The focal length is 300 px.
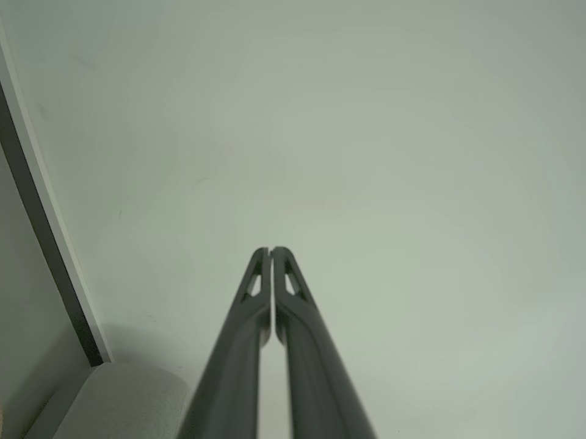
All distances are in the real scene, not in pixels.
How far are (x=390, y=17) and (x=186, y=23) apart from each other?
32.0cm

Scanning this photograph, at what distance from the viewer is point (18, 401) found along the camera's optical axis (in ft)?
1.702

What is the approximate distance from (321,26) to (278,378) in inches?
32.09

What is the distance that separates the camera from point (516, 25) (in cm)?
50.1

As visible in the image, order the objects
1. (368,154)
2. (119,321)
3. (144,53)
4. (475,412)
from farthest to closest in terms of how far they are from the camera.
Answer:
1. (475,412)
2. (119,321)
3. (368,154)
4. (144,53)

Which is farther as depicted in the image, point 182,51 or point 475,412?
point 475,412

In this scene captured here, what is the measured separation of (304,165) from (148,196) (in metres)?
0.316

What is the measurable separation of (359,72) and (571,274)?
67.6cm

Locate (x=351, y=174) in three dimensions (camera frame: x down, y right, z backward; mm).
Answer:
(-87, 112, -591)

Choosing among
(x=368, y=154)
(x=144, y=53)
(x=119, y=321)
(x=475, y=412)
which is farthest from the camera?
(x=475, y=412)

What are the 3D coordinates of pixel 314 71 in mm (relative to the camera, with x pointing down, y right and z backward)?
(-247, 35, -510)

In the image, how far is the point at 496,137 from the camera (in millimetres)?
578

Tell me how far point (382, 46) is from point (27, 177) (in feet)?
2.291

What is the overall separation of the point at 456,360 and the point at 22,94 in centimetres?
116.4

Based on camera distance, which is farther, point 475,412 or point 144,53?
point 475,412

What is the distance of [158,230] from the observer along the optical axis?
0.611 metres

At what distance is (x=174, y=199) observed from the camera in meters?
0.584

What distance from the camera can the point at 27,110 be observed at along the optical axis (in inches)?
19.34

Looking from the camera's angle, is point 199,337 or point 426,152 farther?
point 199,337

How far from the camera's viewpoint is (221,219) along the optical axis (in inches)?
24.02

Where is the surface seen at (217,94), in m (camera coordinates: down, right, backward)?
(-0.217, -0.131, -0.511)

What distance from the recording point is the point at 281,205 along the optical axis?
0.608 metres

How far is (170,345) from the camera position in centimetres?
75.7
